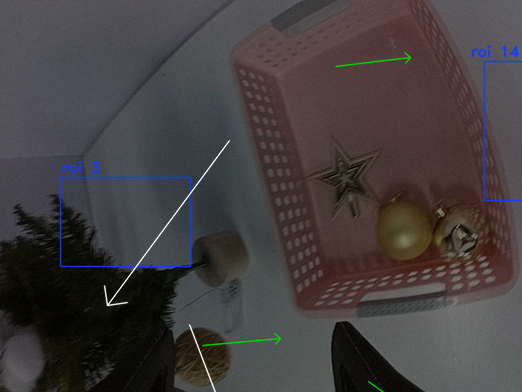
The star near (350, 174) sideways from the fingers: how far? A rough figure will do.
Right by 11cm

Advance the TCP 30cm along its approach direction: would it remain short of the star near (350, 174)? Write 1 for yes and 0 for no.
0

